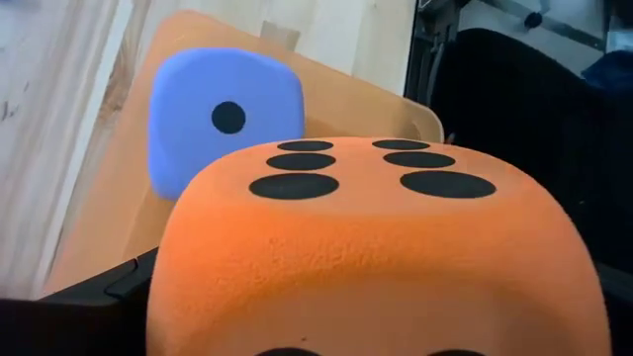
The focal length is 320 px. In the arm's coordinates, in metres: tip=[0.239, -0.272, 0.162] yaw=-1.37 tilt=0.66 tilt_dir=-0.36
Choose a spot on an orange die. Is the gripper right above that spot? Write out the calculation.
Orange die: at (376, 246)
Going straight down, the gripper lands at: (348, 236)
Offset right in the picture: about -0.018 m, after correcting for the viewing angle (in raw pixels, the point is right of the landing spot)
Offset up in the picture: about -0.003 m
Picture right, in the arm's axes = (cos(yaw), sin(yaw)) = (cos(-1.37), sin(-1.37)) = (0.199, -0.980)
Picture up, in the arm's axes = (-sin(yaw), cos(yaw)) = (0.980, 0.199)
Move = offset right * picture right + offset up * picture up = -0.018 * (0.199, -0.980) + (-0.003) * (0.980, 0.199) = (-0.007, 0.017) m
New position = tip + move = (0.239, -0.272) + (-0.007, 0.017) = (0.232, -0.255) m
Distance to move = sqrt((-0.007)^2 + 0.017^2) = 0.018 m
Lined up (within 0.02 m)? 0.018 < 0.02, so yes
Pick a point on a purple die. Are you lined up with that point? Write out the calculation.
Purple die: at (226, 118)
Going straight down, the gripper lands at: (348, 236)
Offset right in the picture: about -0.036 m
Offset up in the picture: about 0.063 m
Picture right, in the arm's axes = (cos(yaw), sin(yaw)) = (cos(-1.37), sin(-1.37)) = (0.199, -0.980)
Picture up, in the arm's axes = (-sin(yaw), cos(yaw)) = (0.980, 0.199)
Move = offset right * picture right + offset up * picture up = -0.036 * (0.199, -0.980) + 0.063 * (0.980, 0.199) = (0.055, 0.048) m
New position = tip + move = (0.239, -0.272) + (0.055, 0.048) = (0.294, -0.224) m
Distance to move = sqrt(0.055^2 + 0.048^2) = 0.073 m
Lined up (within 0.02 m)? 0.073 >= 0.02, so no
